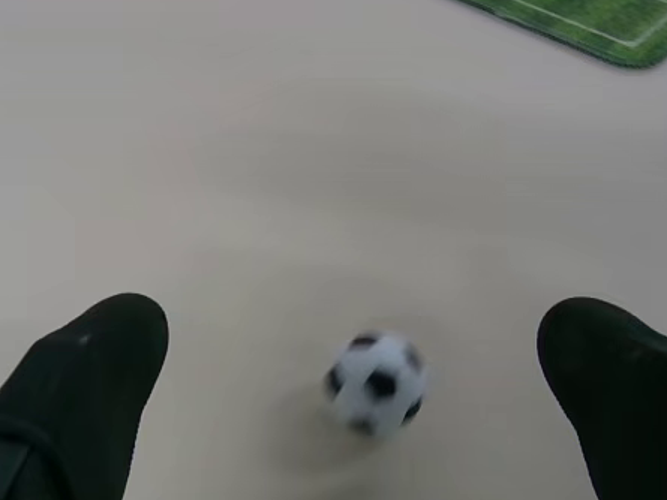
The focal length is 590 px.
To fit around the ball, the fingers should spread 2.0 centimeters.
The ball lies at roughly 12.1 centimeters from the camera.
